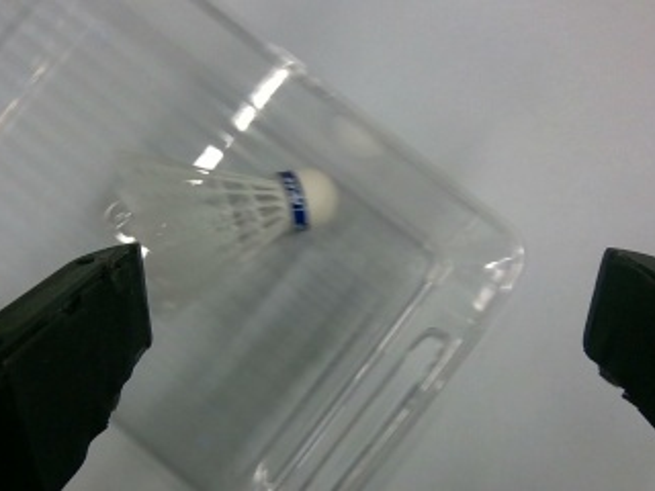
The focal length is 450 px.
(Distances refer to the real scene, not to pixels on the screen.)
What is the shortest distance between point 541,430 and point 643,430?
4.6 centimetres

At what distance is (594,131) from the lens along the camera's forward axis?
20.3cm

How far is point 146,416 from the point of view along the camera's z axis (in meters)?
0.193

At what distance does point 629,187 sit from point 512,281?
0.070 m

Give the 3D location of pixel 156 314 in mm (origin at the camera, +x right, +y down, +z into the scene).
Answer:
(-75, 30, 195)

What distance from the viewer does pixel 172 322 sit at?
0.640 ft

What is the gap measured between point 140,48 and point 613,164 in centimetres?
22.4

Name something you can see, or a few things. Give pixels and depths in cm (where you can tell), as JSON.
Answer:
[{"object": "white feathered shuttlecock", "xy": [242, 205], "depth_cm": 19.5}, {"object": "clear plastic tray", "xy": [488, 254]}]

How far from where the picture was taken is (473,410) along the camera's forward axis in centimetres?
19.5

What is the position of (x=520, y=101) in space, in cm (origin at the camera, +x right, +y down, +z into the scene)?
(8.9, -6.6, 20.4)

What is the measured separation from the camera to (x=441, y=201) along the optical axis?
20.1 centimetres

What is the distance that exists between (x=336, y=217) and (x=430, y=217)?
0.042 m

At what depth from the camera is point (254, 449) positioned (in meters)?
0.192

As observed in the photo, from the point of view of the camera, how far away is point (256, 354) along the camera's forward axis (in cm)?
19.5

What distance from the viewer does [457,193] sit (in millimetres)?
201
